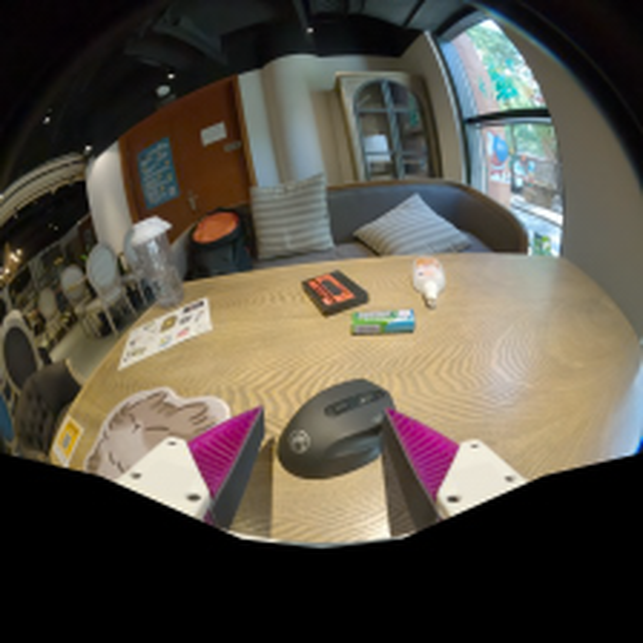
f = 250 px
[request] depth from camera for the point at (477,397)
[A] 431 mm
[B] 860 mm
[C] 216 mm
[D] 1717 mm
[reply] C
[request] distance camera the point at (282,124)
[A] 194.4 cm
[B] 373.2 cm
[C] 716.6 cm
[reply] A
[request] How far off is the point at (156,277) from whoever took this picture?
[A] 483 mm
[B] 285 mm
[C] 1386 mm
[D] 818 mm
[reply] A
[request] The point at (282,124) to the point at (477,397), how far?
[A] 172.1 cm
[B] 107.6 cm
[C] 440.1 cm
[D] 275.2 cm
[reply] D
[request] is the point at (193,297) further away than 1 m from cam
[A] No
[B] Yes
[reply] A
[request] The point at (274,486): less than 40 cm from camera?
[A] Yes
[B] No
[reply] A
